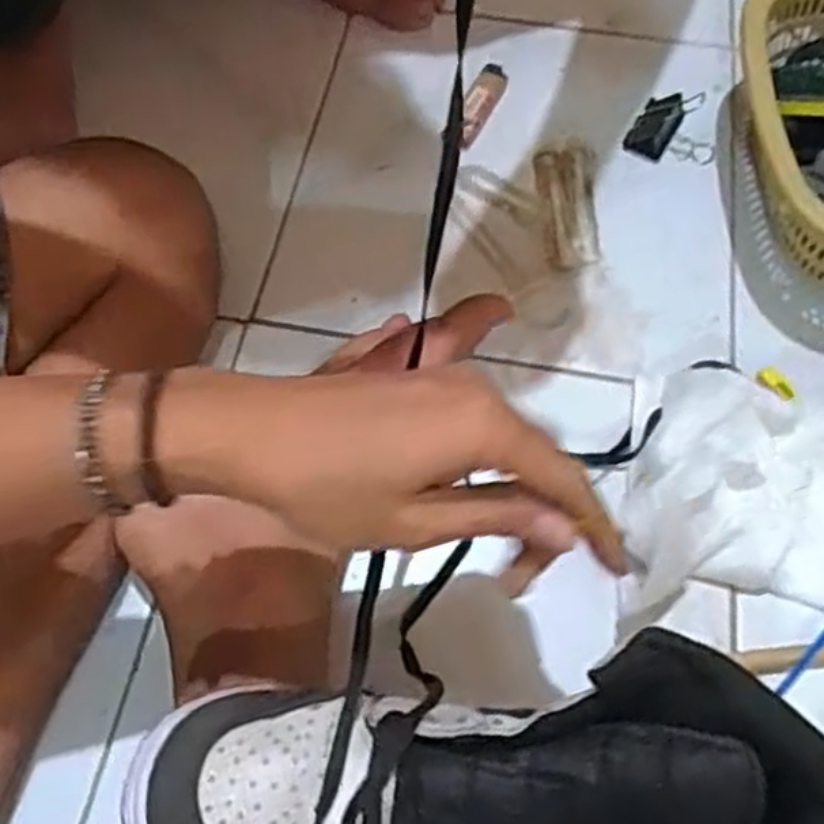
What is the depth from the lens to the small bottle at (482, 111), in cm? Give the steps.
Edges: (505, 72), (462, 147)
True size parallel to the image plane ≈ 6.4 cm
Size in the image = √((505 - 462)² + (147 - 72)²) = 86 px
Focal length ≈ 910 px
Distance from the camera = focal length × true size / size in the image = 910 × 6.4 / 86 = 67.7 cm
